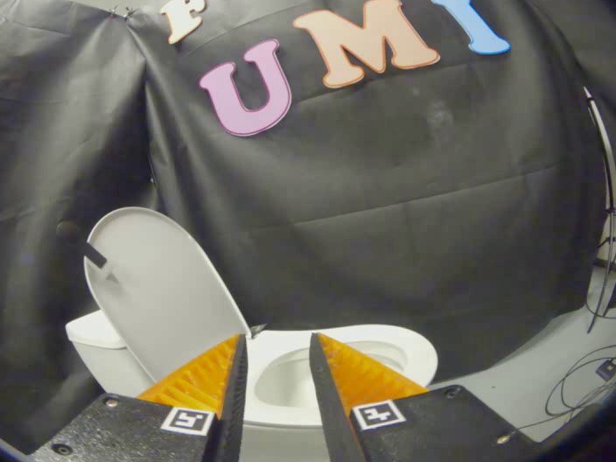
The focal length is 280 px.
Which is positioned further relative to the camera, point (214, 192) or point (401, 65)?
point (214, 192)

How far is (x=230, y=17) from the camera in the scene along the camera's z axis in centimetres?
68.6

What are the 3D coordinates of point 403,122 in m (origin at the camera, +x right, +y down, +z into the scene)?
(0.231, -0.283, 0.588)

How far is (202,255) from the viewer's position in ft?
2.234

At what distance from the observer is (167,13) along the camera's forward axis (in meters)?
0.770

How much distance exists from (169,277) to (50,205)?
39.0cm

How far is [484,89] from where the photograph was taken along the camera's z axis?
50.6 centimetres

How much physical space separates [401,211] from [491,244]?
0.251 meters

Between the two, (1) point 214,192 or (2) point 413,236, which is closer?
(2) point 413,236

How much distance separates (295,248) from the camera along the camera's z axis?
73.1 cm

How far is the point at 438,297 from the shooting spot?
2.065 ft

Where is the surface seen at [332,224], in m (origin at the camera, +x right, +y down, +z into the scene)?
(0.061, -0.018, 0.684)

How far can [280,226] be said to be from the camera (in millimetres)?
735

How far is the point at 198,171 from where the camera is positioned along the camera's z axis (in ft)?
2.650

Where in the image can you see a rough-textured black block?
(124, 449)

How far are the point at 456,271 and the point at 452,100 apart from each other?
0.468 meters

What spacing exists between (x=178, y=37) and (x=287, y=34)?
1.706ft

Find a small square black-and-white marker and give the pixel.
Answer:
[186,420]

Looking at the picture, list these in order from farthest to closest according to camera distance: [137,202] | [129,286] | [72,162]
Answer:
1. [137,202]
2. [72,162]
3. [129,286]
